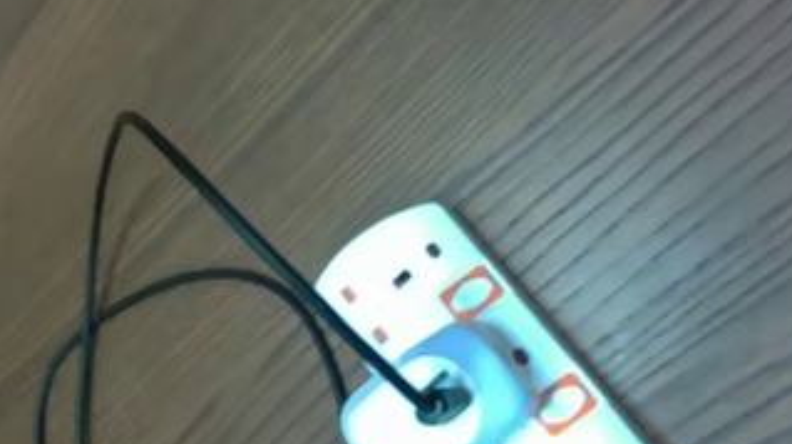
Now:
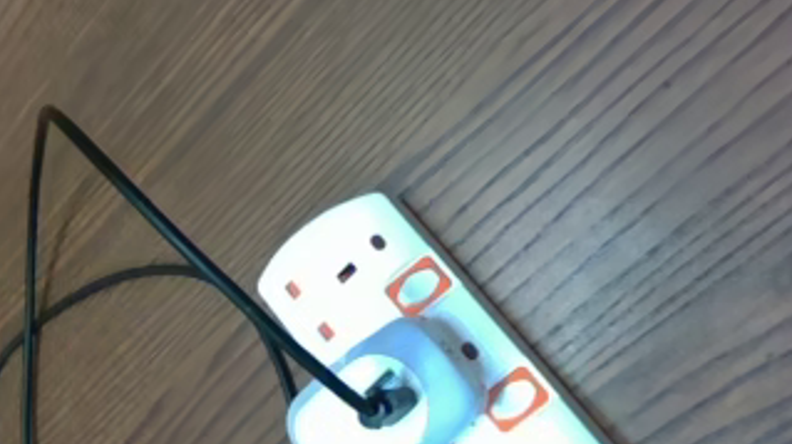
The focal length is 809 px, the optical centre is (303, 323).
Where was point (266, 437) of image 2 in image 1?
[316, 438]
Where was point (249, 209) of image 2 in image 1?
[306, 217]
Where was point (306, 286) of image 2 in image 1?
[361, 291]
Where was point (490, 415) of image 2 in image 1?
[539, 419]
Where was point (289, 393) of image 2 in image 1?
[339, 395]
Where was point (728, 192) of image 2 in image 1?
[778, 208]
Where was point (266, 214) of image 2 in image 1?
[323, 223]
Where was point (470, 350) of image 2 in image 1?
[521, 356]
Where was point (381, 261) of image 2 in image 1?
[435, 268]
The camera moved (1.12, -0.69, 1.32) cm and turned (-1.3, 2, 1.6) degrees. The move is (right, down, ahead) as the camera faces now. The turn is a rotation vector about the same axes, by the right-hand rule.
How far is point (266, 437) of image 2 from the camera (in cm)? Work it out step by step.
Match in image 1: (316, 438)
Lens distortion: small
Without the rotation = (316, 438) rotated by (1.3, -2, -1.6) degrees = (291, 419)
Shift in x = 291 − 266 = 25 px
Pixels from centre = 291 − 303 = -12 px
Depth = (focal length × move right − pixels from centre × move ahead) ÷ shift = (809 × 1.12 − (-12) × 1.32) ÷ 25 = (906.08 − (-15.84)) ÷ 25 = 921.92 ÷ 25 = 36.9 cm
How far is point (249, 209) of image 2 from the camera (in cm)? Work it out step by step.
Match in image 1: (306, 217)
Lens distortion: small
Without the rotation = (306, 217) rotated by (1.3, -2, -1.6) degrees = (274, 199)
Shift in x = 274 − 249 = 25 px
Pixels from centre = 274 − 303 = -29 px
Depth = (focal length × move right − pixels from centre × move ahead) ÷ shift = (809 × 1.12 − (-29) × 1.32) ÷ 25 = (906.08 − (-38.28)) ÷ 25 = 944.36 ÷ 25 = 37.8 cm
